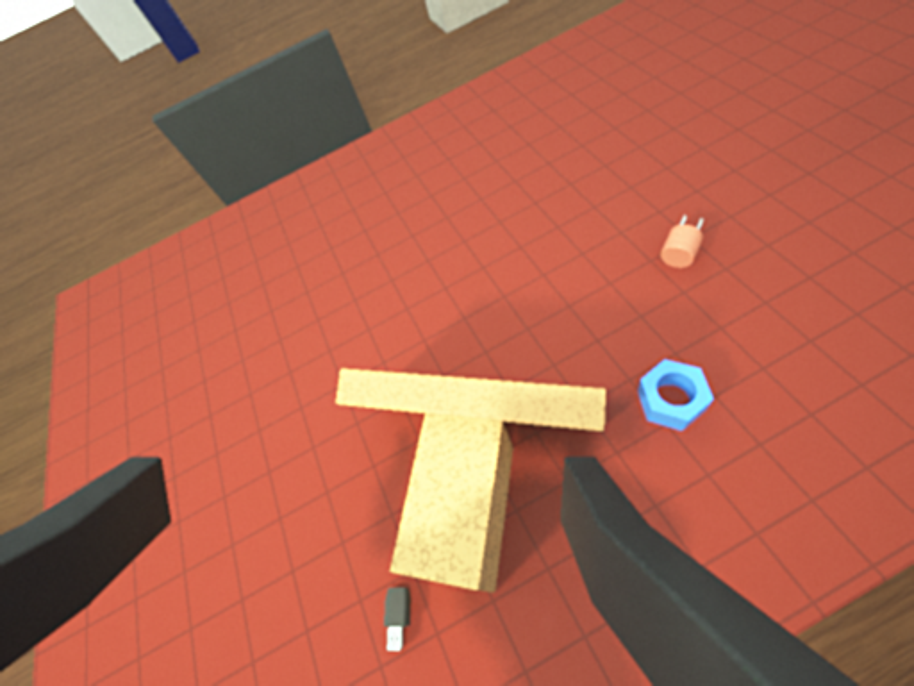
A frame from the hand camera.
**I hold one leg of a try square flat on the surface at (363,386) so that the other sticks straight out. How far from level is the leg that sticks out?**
70 deg.

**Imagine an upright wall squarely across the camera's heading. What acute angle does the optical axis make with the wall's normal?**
58 deg.

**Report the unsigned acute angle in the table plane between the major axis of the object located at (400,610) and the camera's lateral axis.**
89 deg.

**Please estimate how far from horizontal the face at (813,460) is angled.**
0 deg.

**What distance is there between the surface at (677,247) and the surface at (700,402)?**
5.0 in.

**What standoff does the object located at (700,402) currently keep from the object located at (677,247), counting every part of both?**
3.8 in.

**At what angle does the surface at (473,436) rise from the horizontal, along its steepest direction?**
0 deg.

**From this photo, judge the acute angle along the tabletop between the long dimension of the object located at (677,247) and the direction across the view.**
60 deg.

